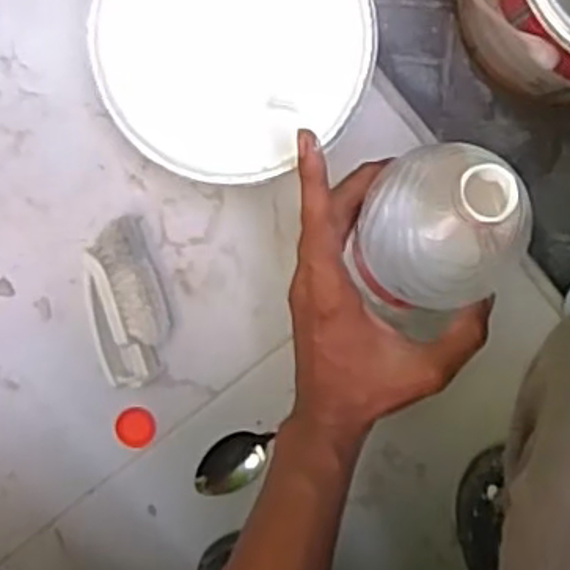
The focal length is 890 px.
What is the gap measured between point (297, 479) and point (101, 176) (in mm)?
298

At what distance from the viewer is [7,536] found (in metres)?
0.710

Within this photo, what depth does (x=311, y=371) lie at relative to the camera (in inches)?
20.54

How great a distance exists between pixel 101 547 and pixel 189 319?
0.200 metres

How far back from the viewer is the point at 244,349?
68.8 cm

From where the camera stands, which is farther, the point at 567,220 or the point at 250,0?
the point at 567,220

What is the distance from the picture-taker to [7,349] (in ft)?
2.299

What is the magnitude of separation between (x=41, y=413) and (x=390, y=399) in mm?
317

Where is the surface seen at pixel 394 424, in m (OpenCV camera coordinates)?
(0.083, 0.106, 0.688)

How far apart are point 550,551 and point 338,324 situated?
200mm

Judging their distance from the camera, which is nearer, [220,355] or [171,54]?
[171,54]

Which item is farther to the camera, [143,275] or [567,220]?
[567,220]

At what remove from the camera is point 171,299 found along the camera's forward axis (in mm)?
681

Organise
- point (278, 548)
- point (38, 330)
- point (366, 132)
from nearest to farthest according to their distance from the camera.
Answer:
point (278, 548), point (366, 132), point (38, 330)

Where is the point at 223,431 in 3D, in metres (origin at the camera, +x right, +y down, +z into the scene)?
(-0.048, 0.113, 0.696)

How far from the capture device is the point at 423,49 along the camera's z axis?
0.712 metres

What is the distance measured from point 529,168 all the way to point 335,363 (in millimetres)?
298

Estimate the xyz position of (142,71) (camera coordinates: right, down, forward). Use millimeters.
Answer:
(-85, -126, 521)

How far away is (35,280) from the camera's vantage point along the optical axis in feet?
2.266

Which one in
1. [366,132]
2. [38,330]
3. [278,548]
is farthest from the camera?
[38,330]

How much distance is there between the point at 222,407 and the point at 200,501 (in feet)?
0.262

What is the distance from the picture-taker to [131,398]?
696 mm

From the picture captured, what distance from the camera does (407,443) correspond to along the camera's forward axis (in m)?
0.690
